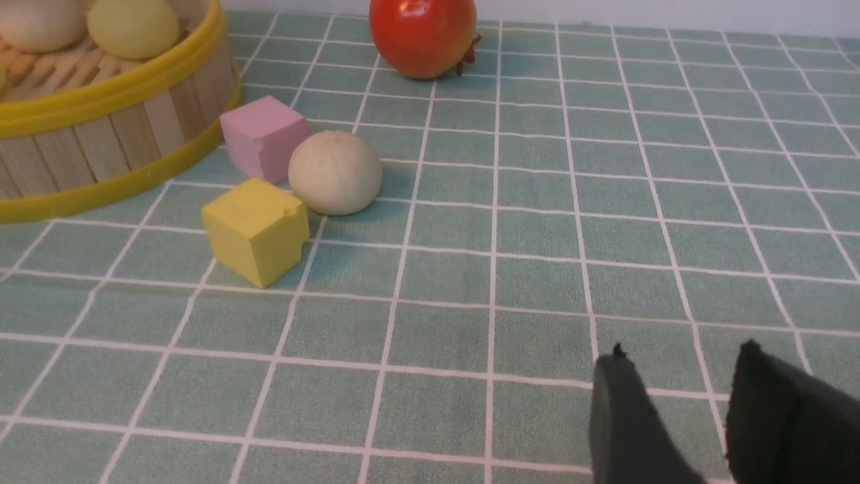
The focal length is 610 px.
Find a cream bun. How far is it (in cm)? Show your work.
Location: (334, 173)
Endpoints: (287, 173), (382, 173)
Span in pixels = 382 - 287 = 95 px
Physical span ≈ 5.2 cm
Depth = focal length × physical span / span in pixels = 610 × 5.2 / 95 = 33.4 cm
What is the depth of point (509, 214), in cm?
35.6
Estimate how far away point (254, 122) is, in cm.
35.5
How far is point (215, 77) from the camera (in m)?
0.383
